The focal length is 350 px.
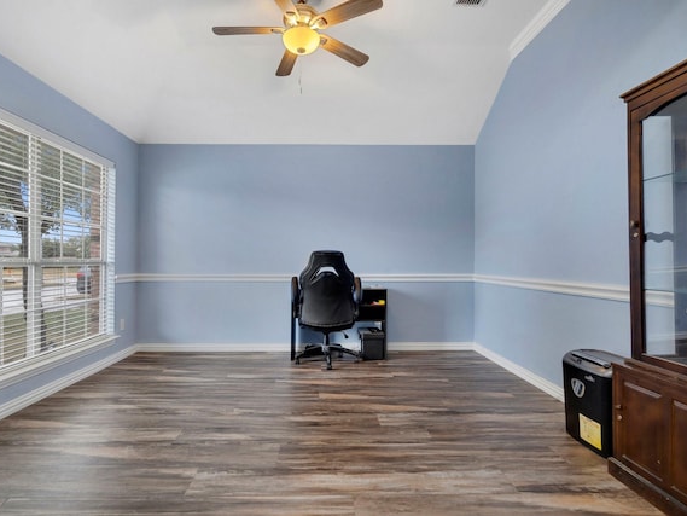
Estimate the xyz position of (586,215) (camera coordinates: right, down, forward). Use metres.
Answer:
(1.63, -0.28, 2.45)

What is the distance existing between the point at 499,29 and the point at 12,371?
4497 mm

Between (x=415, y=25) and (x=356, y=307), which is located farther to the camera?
(x=356, y=307)

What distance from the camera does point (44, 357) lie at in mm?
2612

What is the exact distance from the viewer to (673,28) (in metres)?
1.87

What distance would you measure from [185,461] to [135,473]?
225 mm

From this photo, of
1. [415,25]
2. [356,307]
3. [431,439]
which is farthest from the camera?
[356,307]

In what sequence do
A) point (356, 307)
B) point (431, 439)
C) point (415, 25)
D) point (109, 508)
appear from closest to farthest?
1. point (109, 508)
2. point (431, 439)
3. point (415, 25)
4. point (356, 307)

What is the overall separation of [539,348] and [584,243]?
97 centimetres

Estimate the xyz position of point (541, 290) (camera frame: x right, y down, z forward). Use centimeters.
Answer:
(159, 26, 291)

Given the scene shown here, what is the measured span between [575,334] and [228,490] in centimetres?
240

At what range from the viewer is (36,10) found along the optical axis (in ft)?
7.15

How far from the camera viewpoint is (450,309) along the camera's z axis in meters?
4.16

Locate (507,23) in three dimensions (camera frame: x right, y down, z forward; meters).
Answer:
(1.34, -1.92, 2.95)

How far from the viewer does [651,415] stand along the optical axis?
61.8 inches

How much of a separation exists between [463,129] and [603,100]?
1.74m

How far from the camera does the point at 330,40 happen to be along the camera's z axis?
8.05 ft

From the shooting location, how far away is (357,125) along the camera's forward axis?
12.8 ft

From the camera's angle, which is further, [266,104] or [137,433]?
[266,104]

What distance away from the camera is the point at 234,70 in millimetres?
3282

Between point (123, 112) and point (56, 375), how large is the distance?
7.93ft

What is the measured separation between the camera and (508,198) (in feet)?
11.2

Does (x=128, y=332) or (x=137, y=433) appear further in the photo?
(x=128, y=332)
